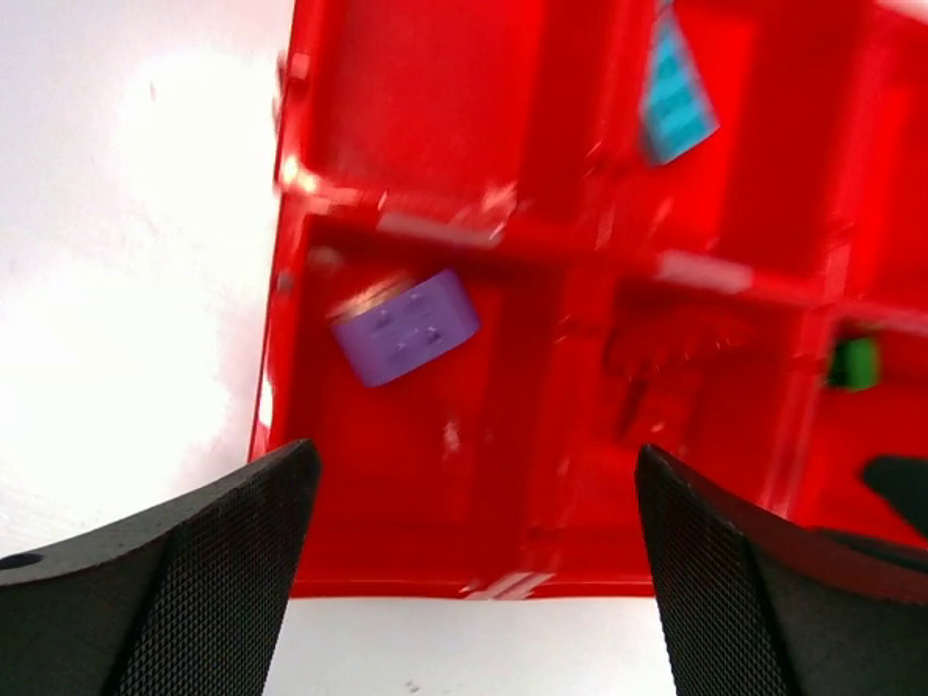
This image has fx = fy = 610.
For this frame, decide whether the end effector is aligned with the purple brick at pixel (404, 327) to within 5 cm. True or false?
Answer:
False
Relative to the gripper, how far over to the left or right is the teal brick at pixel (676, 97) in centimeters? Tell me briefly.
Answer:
9.0 cm right or so.
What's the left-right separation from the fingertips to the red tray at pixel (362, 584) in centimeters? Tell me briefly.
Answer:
About 5.6 cm left.
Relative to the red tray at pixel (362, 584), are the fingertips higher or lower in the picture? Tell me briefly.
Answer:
In the picture, the fingertips appear higher than the red tray at pixel (362, 584).
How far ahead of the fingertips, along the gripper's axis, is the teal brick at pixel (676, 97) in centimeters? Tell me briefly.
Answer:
Approx. 21.6 cm.
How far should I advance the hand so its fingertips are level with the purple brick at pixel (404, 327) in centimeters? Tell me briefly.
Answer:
The purple brick at pixel (404, 327) is 10.6 cm ahead.
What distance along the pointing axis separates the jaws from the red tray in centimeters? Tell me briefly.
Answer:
Approx. 2.2 cm.
